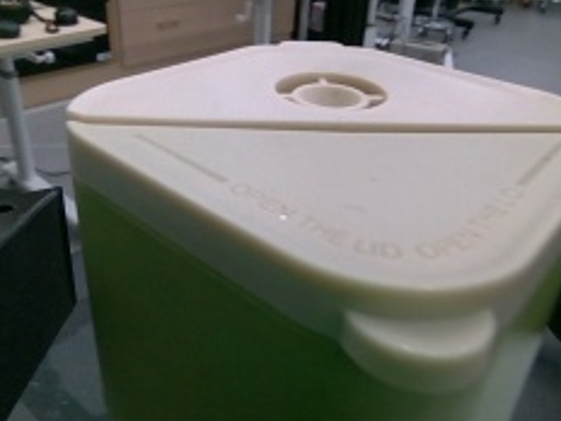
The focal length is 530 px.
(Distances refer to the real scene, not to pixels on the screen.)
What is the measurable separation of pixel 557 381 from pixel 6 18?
1360 mm

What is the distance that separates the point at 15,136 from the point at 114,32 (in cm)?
120.2

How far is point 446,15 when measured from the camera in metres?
4.024

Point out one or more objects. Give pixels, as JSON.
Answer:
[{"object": "green container", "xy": [274, 371]}, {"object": "cream lid", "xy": [346, 165]}]

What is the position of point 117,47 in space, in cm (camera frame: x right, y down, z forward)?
(-85.0, -84.9, 267.0)

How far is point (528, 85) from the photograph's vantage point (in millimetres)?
3163

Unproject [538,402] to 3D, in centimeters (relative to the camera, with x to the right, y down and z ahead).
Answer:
(17.9, 13.4, 37.7)

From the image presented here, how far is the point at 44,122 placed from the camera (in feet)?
7.748

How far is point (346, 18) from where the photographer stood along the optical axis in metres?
1.316

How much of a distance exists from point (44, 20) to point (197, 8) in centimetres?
177.4

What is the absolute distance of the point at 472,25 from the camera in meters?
4.124

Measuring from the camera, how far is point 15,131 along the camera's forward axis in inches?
64.14

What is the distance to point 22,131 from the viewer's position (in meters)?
1.644

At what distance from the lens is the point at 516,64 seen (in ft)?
11.514
